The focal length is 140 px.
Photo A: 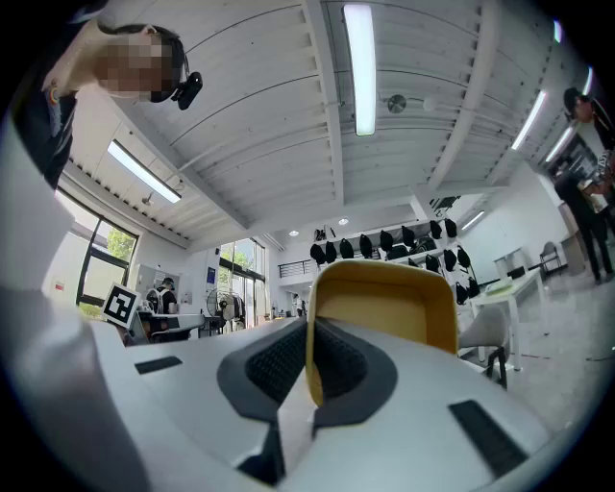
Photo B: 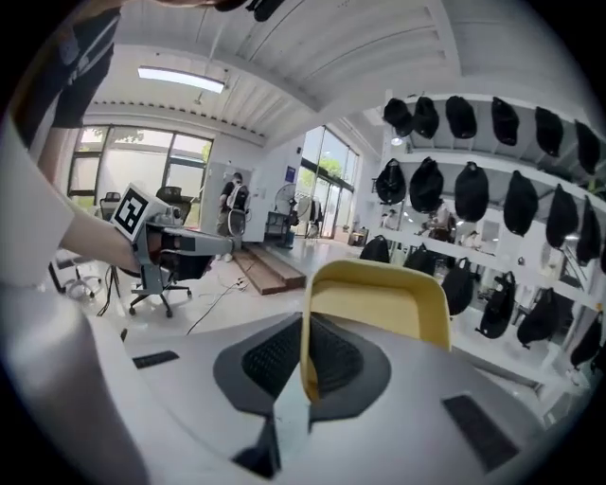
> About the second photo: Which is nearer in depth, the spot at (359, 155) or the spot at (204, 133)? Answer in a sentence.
The spot at (204, 133) is nearer.
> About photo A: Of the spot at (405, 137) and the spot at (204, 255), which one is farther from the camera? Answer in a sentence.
The spot at (204, 255) is deeper.
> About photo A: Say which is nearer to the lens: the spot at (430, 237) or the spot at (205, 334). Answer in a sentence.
It's the spot at (430, 237).
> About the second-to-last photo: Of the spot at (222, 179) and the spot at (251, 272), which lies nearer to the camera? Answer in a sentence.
It's the spot at (222, 179).
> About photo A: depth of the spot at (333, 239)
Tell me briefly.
Depth: 5.6ft.
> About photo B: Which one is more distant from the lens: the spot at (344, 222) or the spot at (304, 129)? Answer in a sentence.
The spot at (344, 222) is further away.
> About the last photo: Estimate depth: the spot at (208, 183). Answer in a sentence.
The depth is 7.4ft.
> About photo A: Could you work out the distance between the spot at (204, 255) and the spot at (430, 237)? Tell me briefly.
Around 16.2ft.
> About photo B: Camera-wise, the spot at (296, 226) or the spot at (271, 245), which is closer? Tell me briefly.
The spot at (271, 245), by the look of it.
